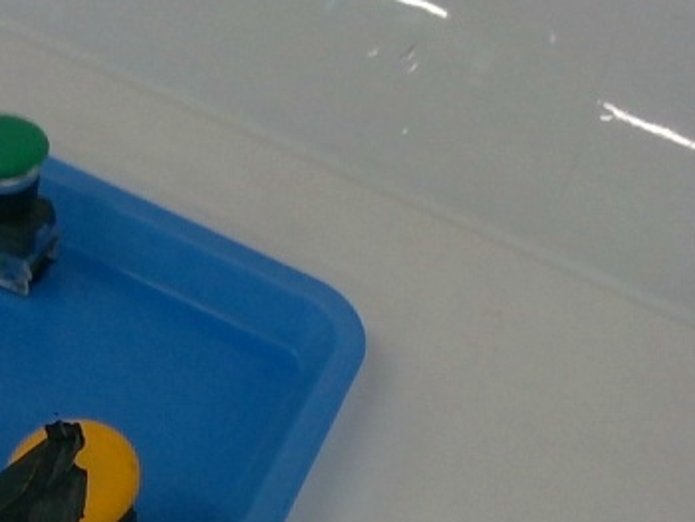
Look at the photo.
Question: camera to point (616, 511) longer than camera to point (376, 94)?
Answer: No.

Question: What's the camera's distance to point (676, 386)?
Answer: About 43.5 cm.

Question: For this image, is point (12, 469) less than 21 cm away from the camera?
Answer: Yes.

